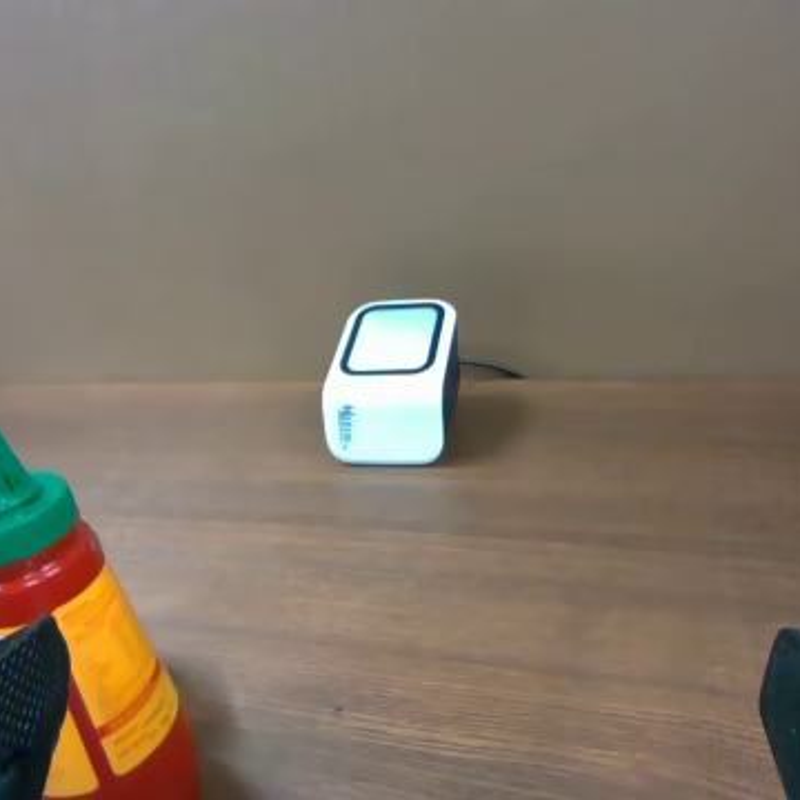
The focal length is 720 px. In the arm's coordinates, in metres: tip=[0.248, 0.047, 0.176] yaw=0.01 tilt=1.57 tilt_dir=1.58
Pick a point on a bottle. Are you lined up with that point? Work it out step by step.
Bottle: at (18, 543)
Where the gripper would land if lowered straight down: below the picture
Offset right in the picture ~ -0.125 m
Offset up in the picture ~ 0.105 m
Picture right, in the arm's axes = (cos(yaw), sin(yaw)) = (cos(0.01), sin(0.01)) = (1.000, 0.010)
Picture up, in the arm's axes = (-sin(yaw), cos(yaw)) = (-0.010, 1.000)
Move = offset right * picture right + offset up * picture up = -0.125 * (1.000, 0.010) + 0.105 * (-0.010, 1.000) = (-0.126, 0.104) m
New position = tip + move = (0.248, 0.047) + (-0.126, 0.104) = (0.122, 0.151) m
Length of the move = sqrt((-0.126)**2 + 0.104**2) = 0.163 m
Lined up (within 0.02 m)? 0.163 >= 0.02, so no
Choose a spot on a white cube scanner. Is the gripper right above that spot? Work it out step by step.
White cube scanner: at (394, 374)
Where the gripper would land if lowered straight down: below the picture
Offset right in the picture ~ -0.030 m
Offset up in the picture ~ 0.404 m
Picture right, in the arm's axes = (cos(yaw), sin(yaw)) = (cos(0.01), sin(0.01)) = (1.000, 0.010)
Picture up, in the arm's axes = (-sin(yaw), cos(yaw)) = (-0.010, 1.000)
Move = offset right * picture right + offset up * picture up = -0.030 * (1.000, 0.010) + 0.404 * (-0.010, 1.000) = (-0.034, 0.404) m
New position = tip + move = (0.248, 0.047) + (-0.034, 0.404) = (0.214, 0.451) m
Length of the move = sqrt((-0.034)**2 + 0.404**2) = 0.405 m
Lined up (within 0.02 m)? 0.405 >= 0.02, so no
